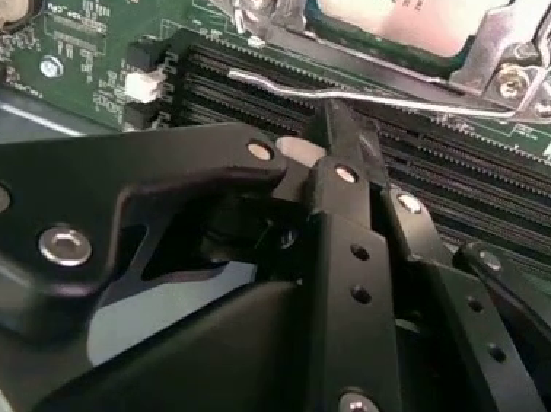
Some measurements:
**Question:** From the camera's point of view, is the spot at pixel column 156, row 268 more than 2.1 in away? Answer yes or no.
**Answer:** yes

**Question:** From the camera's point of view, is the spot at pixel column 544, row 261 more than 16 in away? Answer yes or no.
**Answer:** no

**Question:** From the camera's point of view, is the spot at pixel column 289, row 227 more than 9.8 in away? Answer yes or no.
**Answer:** no

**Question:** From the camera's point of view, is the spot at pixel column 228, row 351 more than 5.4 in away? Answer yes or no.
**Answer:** no

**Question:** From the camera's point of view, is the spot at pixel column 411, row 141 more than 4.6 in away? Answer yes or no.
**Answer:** yes

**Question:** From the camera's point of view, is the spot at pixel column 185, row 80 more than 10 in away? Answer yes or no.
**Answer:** no

